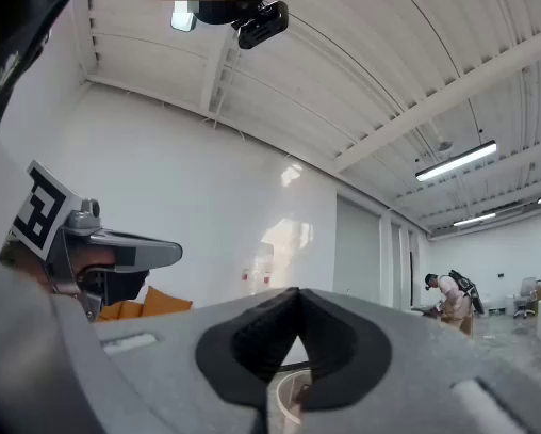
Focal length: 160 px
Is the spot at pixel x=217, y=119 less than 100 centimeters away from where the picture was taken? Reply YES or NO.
NO
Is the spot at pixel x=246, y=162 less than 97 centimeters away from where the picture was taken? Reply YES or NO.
NO
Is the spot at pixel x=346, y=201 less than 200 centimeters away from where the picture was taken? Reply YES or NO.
NO
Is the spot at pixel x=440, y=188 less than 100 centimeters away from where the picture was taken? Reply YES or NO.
NO
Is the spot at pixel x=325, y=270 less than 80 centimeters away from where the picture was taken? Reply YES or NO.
NO
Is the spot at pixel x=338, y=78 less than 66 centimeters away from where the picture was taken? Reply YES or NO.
NO
